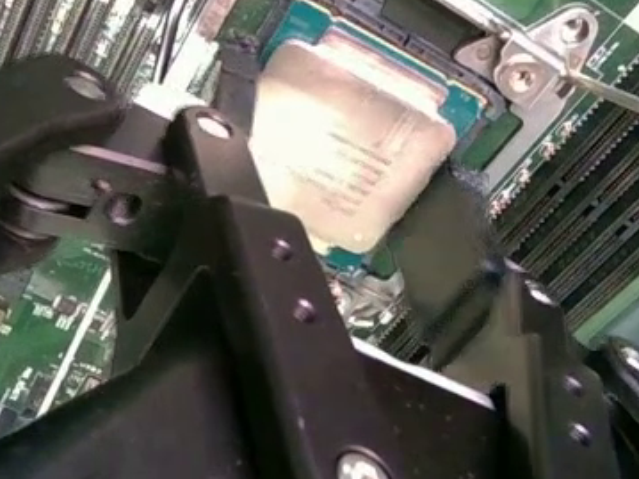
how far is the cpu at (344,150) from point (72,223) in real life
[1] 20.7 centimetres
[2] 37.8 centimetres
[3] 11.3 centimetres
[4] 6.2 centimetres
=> 4
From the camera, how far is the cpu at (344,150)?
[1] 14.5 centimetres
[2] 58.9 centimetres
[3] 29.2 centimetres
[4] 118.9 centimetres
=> 1
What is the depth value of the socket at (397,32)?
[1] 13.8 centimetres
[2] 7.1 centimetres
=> 1
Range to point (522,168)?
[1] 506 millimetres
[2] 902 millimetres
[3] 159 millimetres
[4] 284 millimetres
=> 3
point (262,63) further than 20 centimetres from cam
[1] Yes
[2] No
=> 2
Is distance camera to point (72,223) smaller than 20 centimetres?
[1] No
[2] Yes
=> 2
